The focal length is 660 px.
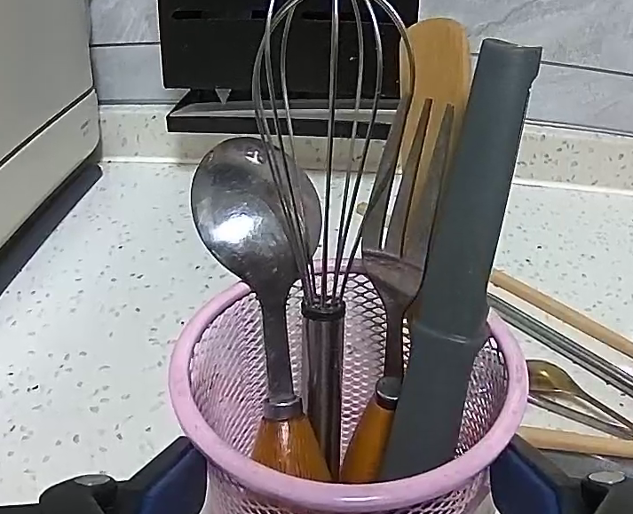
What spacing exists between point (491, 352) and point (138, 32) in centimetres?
38.3

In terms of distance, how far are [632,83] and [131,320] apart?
36.1cm

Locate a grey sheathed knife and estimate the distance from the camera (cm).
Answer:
[463,268], 14.3 cm

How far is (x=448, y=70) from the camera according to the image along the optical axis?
0.17 m

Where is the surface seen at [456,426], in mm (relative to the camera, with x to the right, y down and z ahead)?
(31, 37, 140)

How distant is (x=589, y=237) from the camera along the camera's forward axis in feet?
1.29

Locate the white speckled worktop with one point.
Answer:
(68,339)

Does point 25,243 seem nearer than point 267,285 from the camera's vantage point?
No

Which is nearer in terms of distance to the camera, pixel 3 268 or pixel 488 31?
pixel 3 268

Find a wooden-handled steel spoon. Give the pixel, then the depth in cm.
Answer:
(255,241), 15.7 cm

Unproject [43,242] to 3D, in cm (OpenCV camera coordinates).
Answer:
(-17.1, -1.0, 39.1)

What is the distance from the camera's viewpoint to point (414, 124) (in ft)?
0.57

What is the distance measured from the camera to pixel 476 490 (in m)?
0.13

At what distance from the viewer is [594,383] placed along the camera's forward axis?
11.13 inches

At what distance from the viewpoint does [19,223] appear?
1.216ft

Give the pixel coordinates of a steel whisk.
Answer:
(330, 126)

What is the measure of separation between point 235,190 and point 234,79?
26.2cm

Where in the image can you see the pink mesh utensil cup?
[352,499]

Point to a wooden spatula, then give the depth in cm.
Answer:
(437, 90), 17.0 cm

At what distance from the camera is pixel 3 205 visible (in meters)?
0.35

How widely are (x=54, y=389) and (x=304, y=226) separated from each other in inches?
7.20

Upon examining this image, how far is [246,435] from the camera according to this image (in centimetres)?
17.2

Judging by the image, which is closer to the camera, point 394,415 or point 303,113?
point 394,415
